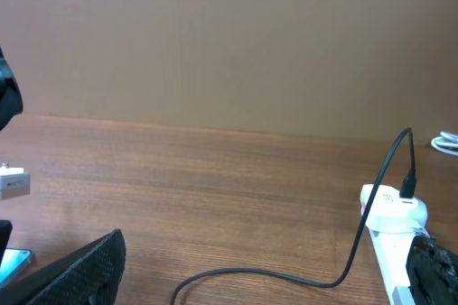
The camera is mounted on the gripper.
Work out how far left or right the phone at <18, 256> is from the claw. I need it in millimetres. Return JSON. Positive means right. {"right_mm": -258}
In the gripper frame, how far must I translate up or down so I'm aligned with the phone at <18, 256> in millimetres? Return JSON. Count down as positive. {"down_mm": 161}
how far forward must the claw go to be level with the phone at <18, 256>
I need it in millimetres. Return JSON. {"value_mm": 150}
